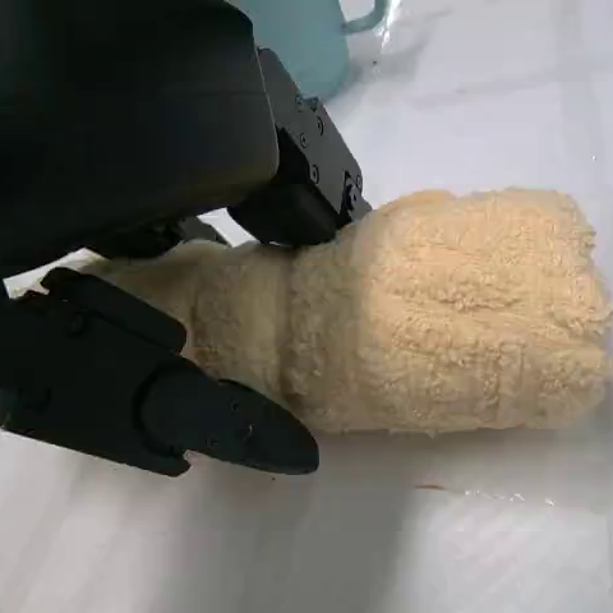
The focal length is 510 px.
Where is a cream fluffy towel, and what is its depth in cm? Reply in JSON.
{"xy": [451, 313], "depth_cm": 11.1}
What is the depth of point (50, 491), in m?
0.194
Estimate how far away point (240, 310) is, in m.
0.127
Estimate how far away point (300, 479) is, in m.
0.155
